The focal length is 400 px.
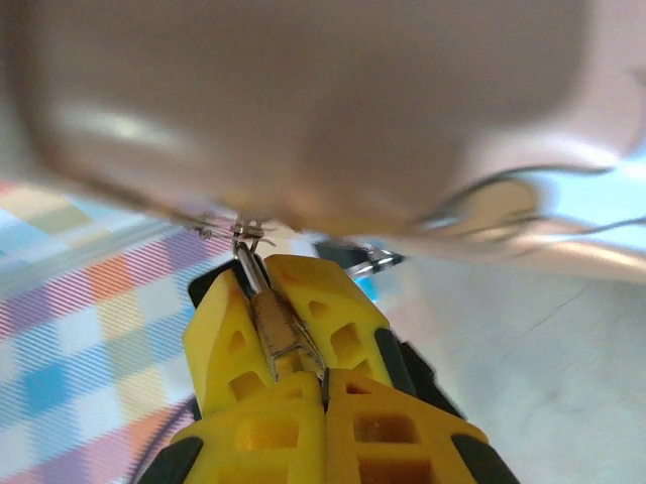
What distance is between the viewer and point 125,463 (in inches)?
29.65

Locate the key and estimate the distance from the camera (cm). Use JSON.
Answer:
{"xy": [280, 331], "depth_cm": 9.6}

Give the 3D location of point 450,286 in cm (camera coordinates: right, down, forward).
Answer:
(11.4, 3.7, 34.1)

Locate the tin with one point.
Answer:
(304,112)

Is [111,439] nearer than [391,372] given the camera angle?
No

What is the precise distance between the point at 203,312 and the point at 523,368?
25.1 cm

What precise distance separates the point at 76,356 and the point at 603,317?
0.92 metres

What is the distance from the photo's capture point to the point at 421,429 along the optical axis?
0.07 metres

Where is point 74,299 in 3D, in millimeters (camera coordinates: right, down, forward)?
(-531, 123, 856)

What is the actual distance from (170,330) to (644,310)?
82.5 centimetres

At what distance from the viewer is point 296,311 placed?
4.15 inches

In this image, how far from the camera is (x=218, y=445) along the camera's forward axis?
62 millimetres

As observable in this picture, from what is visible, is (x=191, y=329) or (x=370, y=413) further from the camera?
(x=191, y=329)

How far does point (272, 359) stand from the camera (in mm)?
92

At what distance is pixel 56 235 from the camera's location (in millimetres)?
805

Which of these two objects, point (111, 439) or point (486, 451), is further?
point (111, 439)

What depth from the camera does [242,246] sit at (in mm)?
142

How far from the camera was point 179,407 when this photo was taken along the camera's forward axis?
78.9 cm

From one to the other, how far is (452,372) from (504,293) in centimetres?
18.7
